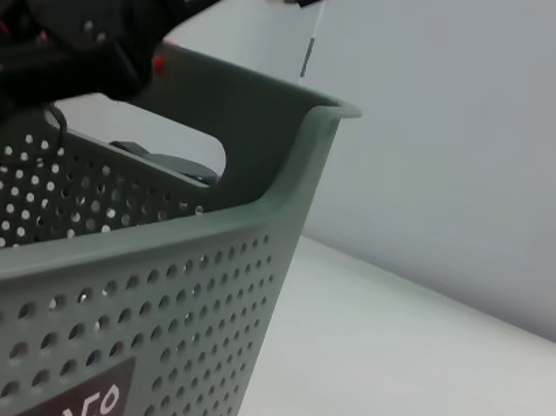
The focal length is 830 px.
Tell me the distance from the camera to pixel (446,244). Measure in centimeters. No need to be exact.
=> 83
Where along the depth axis is the bin at pixel (108,292), counting from the camera? Measure in centimeters. No need to be exact.
=> 22
Does the camera see pixel (235,401) from a shorter distance than pixel (324,41)?
=> yes
How far away does pixel (405,388) sit from the point where this was shot? Measure in centimeters. No need to be exact.
=> 58
What's the depth to pixel (202,278)? Measure in centimeters. No need to be exact.
=> 27
